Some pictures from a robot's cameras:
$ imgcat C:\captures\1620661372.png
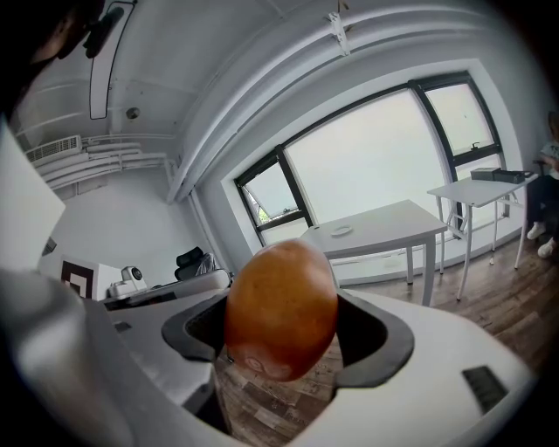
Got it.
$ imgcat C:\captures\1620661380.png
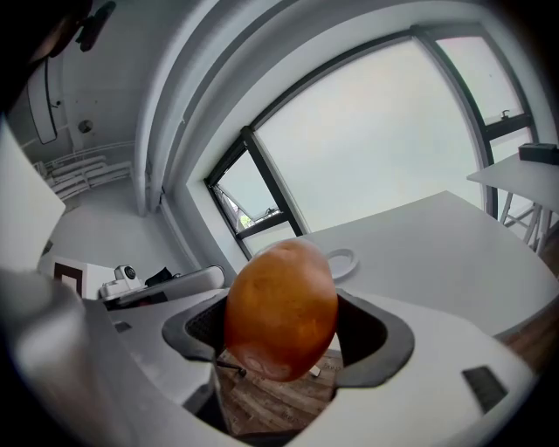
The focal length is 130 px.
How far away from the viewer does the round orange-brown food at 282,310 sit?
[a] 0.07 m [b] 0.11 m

a

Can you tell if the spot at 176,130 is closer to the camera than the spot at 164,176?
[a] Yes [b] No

a

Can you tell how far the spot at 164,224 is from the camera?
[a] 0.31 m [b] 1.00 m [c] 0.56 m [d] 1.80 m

d

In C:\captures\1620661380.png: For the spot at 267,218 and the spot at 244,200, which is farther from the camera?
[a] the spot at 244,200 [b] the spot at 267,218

a

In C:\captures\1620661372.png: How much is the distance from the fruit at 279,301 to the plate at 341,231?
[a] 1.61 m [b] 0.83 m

b

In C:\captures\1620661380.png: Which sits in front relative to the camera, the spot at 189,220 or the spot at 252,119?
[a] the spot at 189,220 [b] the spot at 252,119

b

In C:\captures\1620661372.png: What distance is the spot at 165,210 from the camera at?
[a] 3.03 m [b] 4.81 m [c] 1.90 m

c

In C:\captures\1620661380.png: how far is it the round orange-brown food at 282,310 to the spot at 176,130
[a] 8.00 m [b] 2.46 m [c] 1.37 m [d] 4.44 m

c

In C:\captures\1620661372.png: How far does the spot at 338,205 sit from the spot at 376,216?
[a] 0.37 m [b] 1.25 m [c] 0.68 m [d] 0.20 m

c

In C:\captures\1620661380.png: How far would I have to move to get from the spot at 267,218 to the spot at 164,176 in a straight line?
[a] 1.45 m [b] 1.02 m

a

